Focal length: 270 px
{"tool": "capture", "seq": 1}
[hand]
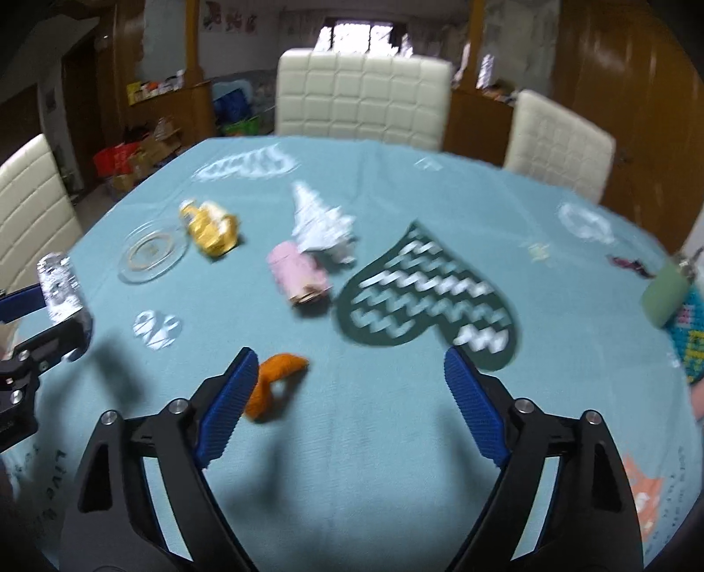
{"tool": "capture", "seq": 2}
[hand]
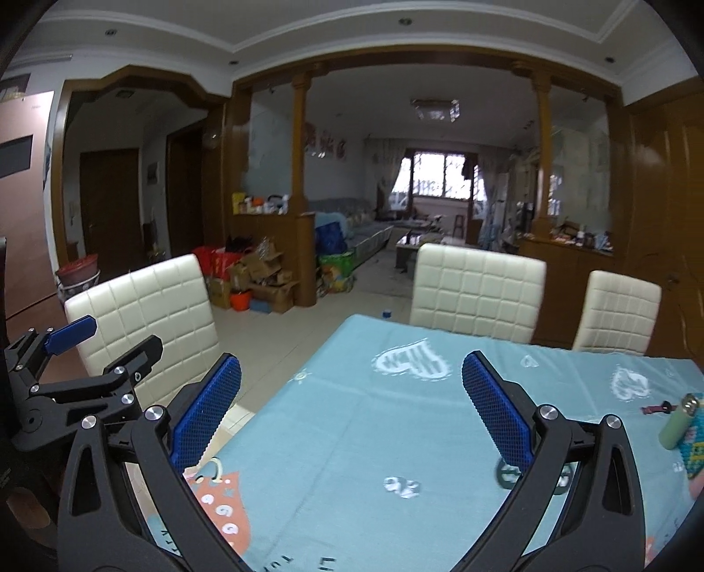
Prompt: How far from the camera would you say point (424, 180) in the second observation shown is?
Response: Around 4898 millimeters.

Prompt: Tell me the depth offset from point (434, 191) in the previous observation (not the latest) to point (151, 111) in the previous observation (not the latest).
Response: Approximately 1127 millimeters.

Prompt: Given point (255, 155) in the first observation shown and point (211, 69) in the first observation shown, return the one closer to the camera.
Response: It's point (255, 155) in the first observation shown.

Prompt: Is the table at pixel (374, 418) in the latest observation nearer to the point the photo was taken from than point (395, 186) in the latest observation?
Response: Yes.

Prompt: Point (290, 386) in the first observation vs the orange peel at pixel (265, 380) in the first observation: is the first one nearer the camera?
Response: No.

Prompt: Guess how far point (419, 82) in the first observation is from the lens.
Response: Roughly 457 millimeters from the viewpoint.

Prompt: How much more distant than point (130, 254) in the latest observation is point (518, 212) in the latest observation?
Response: by 973 millimeters

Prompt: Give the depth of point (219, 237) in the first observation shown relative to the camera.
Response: 212 millimeters or so.

